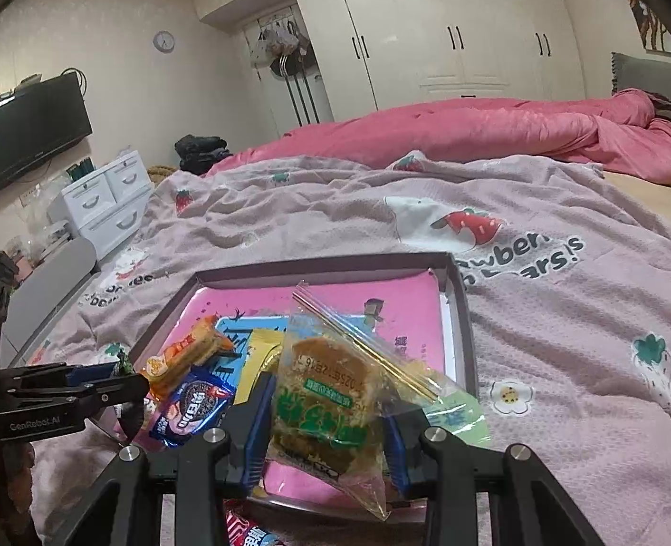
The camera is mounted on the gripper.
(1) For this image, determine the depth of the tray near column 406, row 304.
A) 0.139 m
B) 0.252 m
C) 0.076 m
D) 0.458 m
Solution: B)
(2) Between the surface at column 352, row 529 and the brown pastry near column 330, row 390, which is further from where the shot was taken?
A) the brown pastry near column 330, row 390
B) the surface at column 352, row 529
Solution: B)
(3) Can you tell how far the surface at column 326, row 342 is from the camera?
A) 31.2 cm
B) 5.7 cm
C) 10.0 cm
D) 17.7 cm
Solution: C)
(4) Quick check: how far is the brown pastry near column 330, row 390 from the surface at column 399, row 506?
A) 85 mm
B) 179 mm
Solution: A)
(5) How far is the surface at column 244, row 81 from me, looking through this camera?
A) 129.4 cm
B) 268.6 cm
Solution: B)
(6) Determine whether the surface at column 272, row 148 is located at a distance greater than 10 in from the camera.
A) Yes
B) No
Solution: A)
